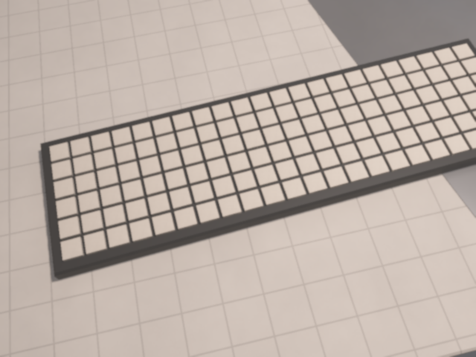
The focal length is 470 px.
Say which is nearer to the lens: the spot at (295, 263) or the spot at (182, 22). The spot at (295, 263) is in front.
In this picture, how far from the camera is the keyboard at (257, 156), in centimeters? Depth: 41.7 cm.
does the spot at (419, 314) sit further than 71 cm away from the lens No
Given 20 cm, is the spot at (182, 162) nearer the camera than that? No
please estimate depth for the spot at (232, 201)
I need it in centimeters. That's 39.8 cm.
